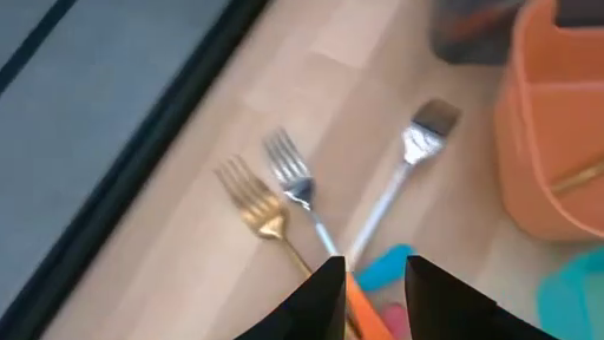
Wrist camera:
Prompt: Compute the lateral displacement of the gold fork at (258,207) from the center of the fingertips.
Response: Left: 0.066 metres

